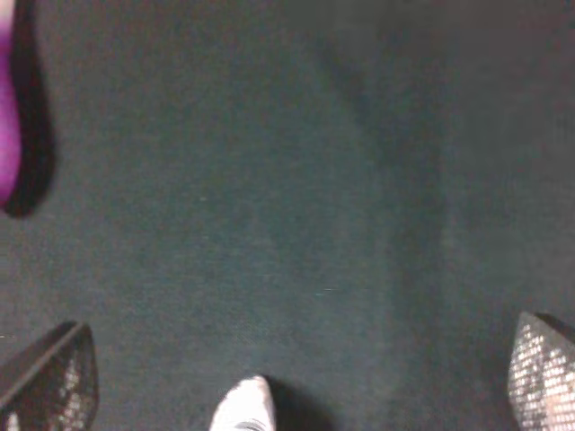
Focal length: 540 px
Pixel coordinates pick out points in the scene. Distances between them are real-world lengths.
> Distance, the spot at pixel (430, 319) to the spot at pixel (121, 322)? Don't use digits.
nine inches
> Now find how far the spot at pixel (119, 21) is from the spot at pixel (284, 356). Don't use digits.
ten inches
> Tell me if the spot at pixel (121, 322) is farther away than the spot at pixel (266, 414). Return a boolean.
true
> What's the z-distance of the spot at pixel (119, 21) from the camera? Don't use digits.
fifteen inches
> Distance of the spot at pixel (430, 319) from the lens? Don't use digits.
fifteen inches
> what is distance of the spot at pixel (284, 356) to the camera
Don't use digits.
fifteen inches
